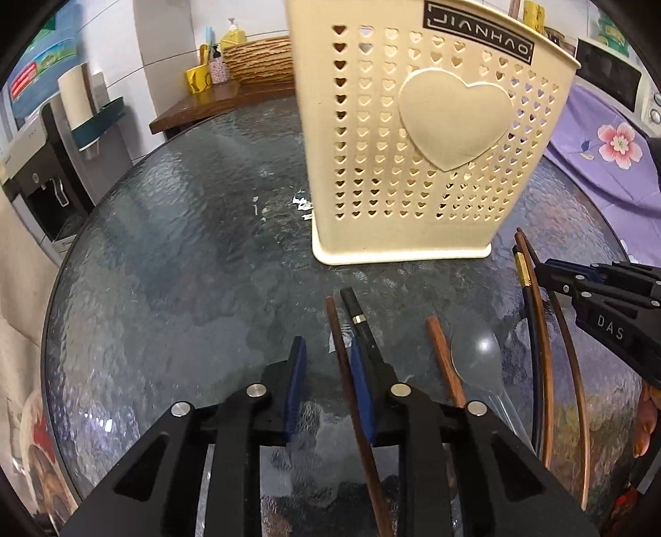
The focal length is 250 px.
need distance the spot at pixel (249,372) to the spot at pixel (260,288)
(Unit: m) 0.054 m
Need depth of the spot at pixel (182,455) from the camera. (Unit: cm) 4.6 cm
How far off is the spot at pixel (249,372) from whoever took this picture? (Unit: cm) 12.5 cm
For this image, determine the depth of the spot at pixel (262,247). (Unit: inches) 7.0 in
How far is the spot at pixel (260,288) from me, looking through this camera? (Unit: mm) 156 mm
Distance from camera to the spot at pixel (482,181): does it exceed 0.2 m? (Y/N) N
